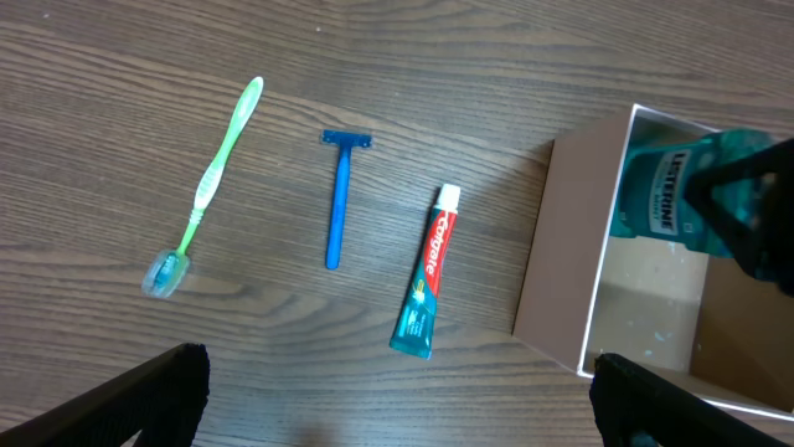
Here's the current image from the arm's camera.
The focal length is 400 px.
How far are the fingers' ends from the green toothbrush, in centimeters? 26.5 centimeters.
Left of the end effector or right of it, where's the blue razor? Left.
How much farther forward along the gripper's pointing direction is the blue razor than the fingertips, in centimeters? 25.9 centimeters.
